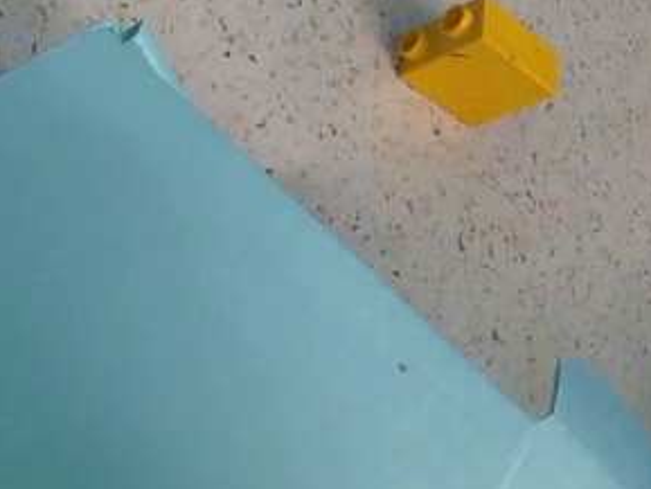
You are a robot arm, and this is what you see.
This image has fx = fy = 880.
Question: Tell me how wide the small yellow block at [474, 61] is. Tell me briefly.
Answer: Close to 3.8 centimetres.

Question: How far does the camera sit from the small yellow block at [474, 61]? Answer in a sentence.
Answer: It's about 25.8 centimetres away.

